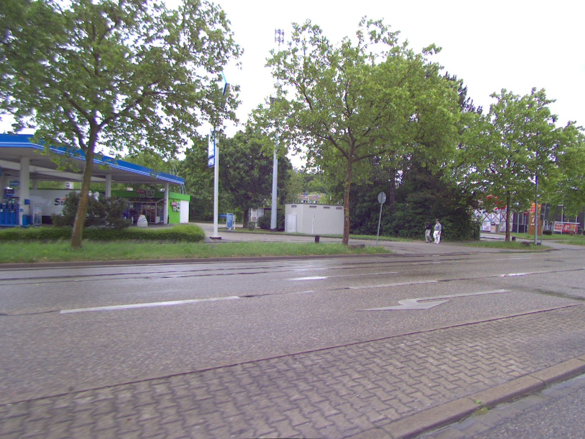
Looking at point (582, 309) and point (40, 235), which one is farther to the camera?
point (40, 235)

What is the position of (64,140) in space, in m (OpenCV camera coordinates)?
(-10.32, -3.43, 16.11)

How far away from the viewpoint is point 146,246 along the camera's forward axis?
566 inches

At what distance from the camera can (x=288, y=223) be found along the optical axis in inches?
1261

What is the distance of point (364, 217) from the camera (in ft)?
123

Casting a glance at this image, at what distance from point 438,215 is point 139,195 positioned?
1230 inches

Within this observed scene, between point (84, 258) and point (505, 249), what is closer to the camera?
point (84, 258)

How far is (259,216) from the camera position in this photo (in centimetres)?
3699

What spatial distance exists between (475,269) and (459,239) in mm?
19478

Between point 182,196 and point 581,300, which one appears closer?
point 581,300

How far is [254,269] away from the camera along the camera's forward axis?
37.0 feet

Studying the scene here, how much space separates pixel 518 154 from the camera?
2451 centimetres

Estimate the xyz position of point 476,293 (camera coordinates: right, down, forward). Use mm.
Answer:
(4054, 1580, 8017)

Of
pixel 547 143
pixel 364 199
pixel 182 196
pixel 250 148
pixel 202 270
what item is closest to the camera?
pixel 202 270

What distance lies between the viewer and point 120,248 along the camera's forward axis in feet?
45.2

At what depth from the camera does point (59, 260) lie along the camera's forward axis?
453 inches

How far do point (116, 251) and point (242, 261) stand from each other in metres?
4.73

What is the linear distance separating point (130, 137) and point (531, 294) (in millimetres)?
16408

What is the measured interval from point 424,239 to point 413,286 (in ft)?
67.8

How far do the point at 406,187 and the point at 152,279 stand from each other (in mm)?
31701

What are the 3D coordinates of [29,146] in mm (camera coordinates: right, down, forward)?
(-15014, -4022, 20230)

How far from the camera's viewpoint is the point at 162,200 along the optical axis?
39.0m

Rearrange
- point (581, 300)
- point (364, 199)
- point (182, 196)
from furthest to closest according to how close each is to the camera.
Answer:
point (182, 196) > point (364, 199) > point (581, 300)
